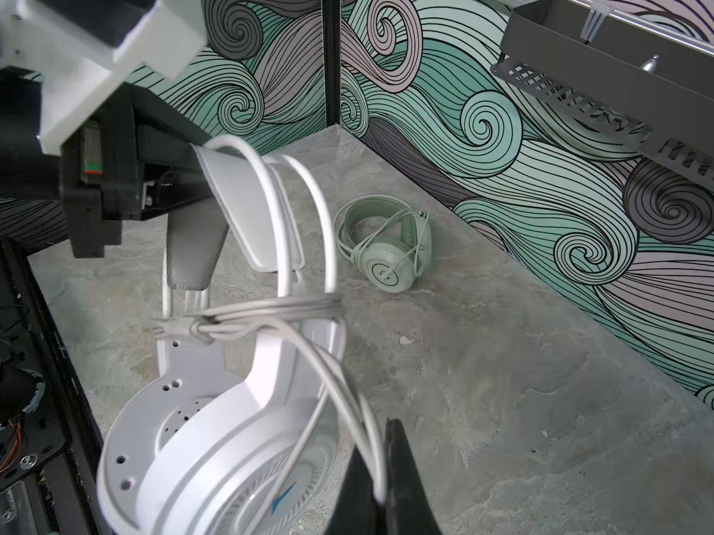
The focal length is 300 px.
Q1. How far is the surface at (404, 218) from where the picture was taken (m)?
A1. Around 0.555 m.

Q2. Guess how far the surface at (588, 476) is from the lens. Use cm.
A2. Around 41.5 cm.

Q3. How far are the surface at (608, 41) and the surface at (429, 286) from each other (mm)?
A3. Around 416 mm.

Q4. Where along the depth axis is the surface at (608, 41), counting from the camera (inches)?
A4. Around 13.7 in.

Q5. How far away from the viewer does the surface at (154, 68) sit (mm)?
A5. Around 135 mm.

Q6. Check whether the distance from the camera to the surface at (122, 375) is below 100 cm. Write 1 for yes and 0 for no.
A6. 1

